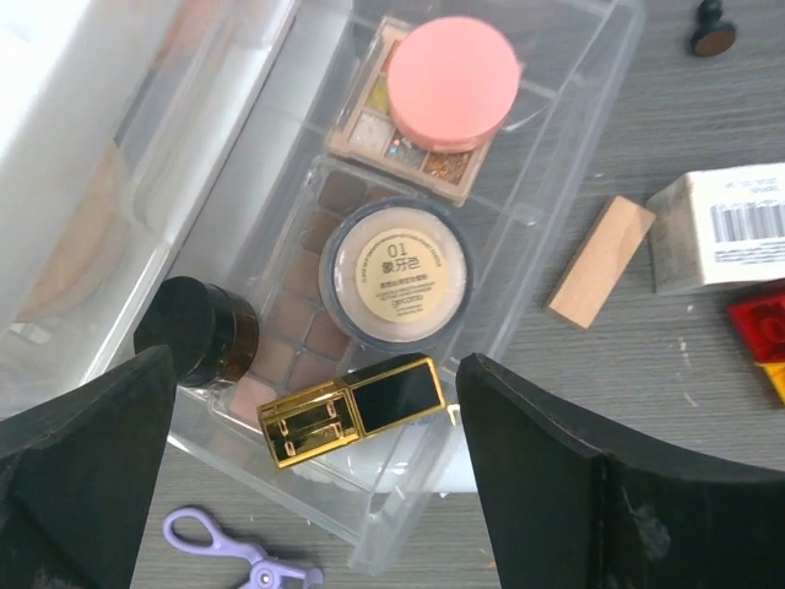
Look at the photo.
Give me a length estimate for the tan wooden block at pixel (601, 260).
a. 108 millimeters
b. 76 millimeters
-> b.
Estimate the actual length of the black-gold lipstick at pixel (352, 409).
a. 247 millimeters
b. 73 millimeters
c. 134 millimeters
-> b.
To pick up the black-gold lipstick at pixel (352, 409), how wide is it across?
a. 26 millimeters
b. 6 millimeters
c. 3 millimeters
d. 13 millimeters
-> a.
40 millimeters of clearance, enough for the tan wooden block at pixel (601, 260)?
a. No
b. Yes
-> b.
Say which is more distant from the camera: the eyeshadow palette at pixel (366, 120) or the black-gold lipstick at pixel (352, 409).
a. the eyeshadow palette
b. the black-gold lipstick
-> a.
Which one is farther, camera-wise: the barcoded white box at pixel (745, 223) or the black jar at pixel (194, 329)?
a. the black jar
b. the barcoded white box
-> b.
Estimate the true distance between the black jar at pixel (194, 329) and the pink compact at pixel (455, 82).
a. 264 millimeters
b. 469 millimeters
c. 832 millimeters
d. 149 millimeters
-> d.
